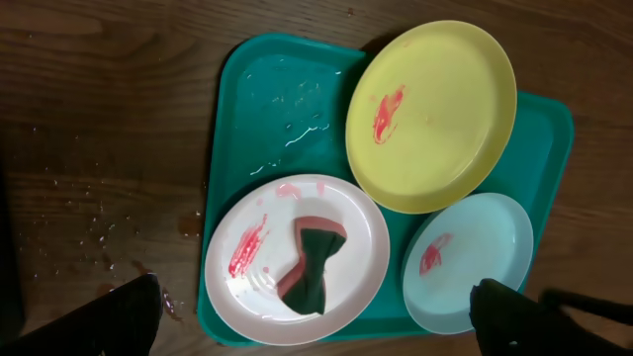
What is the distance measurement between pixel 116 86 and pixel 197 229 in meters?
0.138

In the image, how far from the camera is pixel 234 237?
0.308 metres

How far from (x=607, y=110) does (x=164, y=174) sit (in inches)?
21.16

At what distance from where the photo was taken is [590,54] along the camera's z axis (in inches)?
15.12

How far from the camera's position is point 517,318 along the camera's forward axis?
75 mm

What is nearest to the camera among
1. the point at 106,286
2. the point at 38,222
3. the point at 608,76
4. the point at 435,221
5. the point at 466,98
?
the point at 38,222

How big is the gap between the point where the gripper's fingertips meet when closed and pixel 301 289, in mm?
229

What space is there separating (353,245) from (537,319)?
28.2cm

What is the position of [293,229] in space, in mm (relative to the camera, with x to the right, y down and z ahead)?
(-25, 51, 324)

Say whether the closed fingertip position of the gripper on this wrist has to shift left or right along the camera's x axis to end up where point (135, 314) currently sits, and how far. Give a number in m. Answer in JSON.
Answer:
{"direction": "left", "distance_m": 0.046}

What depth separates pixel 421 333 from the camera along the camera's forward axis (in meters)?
0.404

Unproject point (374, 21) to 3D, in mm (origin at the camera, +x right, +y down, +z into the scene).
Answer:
(53, -147, 298)

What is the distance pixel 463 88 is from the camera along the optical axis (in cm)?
32.0

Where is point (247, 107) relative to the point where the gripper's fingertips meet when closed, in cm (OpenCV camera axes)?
(-6.1, -9.7, 18.7)

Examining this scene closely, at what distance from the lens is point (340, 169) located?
32.4cm

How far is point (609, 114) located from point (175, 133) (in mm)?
528

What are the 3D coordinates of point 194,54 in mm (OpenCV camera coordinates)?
(-101, -102, 262)

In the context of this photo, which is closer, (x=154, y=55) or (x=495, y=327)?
(x=495, y=327)

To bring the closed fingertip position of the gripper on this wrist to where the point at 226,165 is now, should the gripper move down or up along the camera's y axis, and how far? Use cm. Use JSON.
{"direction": "up", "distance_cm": 4.6}

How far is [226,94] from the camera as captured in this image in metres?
0.268

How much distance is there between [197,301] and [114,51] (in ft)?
0.767

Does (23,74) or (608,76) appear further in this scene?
(608,76)

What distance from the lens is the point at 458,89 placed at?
0.320 meters

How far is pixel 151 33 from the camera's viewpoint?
250mm

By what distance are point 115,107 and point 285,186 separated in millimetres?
156

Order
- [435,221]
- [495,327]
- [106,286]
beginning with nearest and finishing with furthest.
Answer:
[495,327] < [106,286] < [435,221]

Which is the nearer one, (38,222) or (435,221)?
(38,222)
